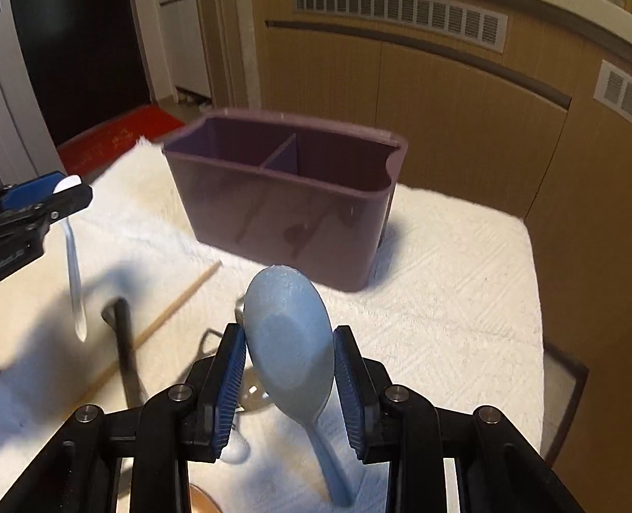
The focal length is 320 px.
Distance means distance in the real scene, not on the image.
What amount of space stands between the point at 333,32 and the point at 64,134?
6.958 feet

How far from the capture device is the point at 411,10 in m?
0.505

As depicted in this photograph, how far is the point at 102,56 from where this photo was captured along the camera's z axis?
1504 mm

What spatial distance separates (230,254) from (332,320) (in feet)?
0.386

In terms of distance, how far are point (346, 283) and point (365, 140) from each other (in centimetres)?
11.7

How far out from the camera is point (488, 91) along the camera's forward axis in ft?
1.661

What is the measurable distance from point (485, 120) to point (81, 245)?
0.731 metres

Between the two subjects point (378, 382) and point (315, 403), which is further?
point (315, 403)

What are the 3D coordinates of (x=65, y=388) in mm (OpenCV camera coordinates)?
(-209, 115, 189)

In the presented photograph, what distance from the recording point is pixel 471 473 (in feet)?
0.173

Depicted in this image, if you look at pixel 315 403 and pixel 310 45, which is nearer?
pixel 315 403

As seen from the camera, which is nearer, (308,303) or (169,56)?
(308,303)

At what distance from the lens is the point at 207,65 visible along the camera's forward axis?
3.130ft

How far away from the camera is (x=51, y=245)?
0.991 feet

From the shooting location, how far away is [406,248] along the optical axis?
0.301 m

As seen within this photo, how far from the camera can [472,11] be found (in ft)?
1.366

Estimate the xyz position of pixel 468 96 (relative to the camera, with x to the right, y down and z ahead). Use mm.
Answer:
(325, -327, 544)

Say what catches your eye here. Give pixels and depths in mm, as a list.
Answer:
- white towel (456, 292): 266 mm
- pale blue spoon (291, 343): 115 mm
- wooden chopstick (175, 305): 254 mm
- black-handled utensil (126, 343): 225 mm
- purple two-compartment utensil holder (286, 204): 219 mm
